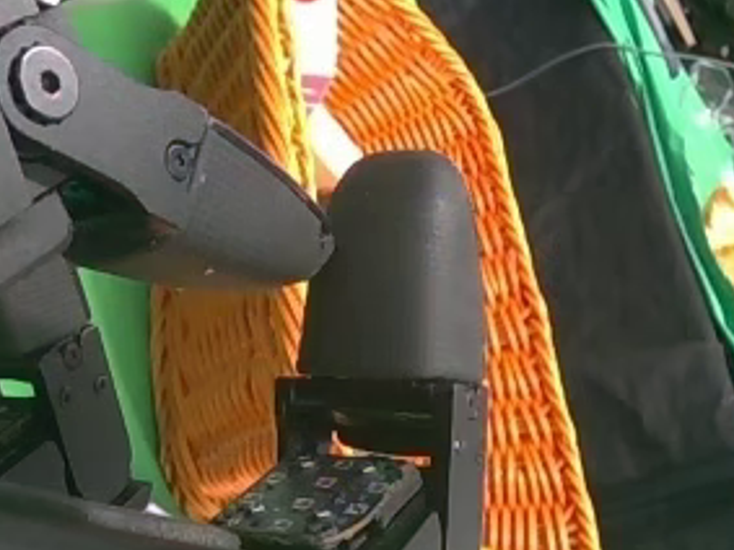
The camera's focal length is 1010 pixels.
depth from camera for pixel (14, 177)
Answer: 8.1 cm
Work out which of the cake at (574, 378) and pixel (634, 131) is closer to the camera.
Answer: not in this picture
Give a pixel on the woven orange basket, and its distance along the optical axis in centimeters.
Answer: (520, 489), 40.5 cm
